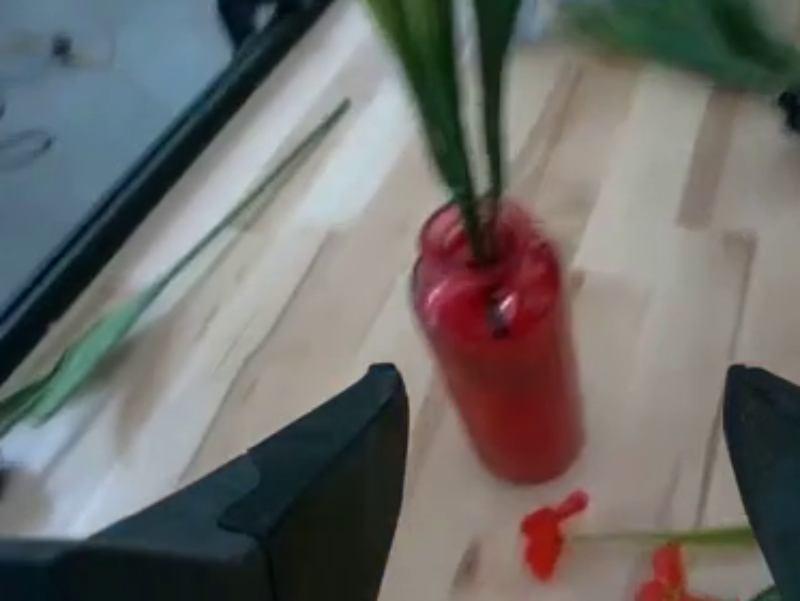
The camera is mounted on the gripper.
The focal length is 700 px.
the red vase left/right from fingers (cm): 1.6 left
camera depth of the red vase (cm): 20.9
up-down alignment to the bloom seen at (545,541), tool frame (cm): 13.3 down
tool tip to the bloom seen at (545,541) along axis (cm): 11.9
